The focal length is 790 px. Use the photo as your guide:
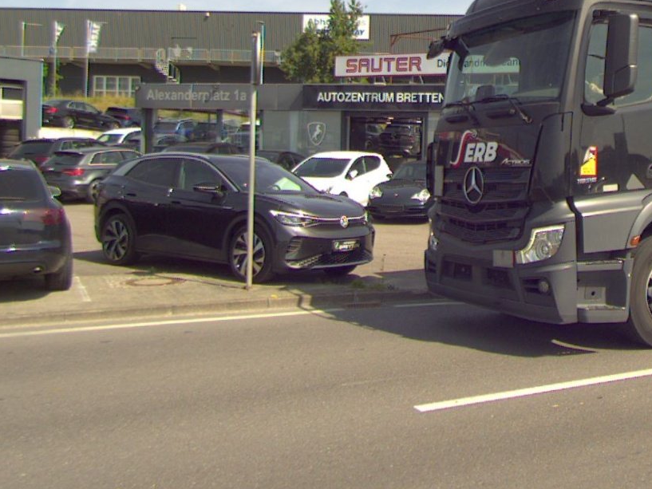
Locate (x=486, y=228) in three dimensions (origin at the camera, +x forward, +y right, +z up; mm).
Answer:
(8019, 1674, 146)

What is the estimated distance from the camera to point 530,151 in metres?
7.15

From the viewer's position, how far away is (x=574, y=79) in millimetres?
8650

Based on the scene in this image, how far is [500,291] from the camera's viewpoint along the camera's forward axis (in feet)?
25.1

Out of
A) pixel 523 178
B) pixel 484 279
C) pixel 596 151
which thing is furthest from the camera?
pixel 484 279

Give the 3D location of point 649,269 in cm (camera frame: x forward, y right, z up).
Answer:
(671, 289, -24)

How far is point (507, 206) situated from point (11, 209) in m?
5.12

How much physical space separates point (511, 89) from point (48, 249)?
16.9 ft

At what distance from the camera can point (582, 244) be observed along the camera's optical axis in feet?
22.3

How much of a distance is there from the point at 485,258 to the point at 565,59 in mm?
2672

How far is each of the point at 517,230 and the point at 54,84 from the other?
76233mm

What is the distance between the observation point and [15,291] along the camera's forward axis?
368 inches

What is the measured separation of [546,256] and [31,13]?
78.5m

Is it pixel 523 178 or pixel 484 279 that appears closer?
pixel 523 178

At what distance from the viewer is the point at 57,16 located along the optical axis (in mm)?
76831

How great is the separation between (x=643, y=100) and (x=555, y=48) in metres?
2.40

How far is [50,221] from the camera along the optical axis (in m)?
9.12

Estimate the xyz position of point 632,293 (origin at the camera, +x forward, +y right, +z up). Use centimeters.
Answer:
(667, 271, -44)

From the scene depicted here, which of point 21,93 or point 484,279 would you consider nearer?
point 484,279

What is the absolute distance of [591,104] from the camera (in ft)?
21.6

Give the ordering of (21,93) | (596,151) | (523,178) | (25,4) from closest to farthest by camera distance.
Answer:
1. (596,151)
2. (523,178)
3. (21,93)
4. (25,4)

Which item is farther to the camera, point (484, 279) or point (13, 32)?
point (13, 32)

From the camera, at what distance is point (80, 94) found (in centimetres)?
7255
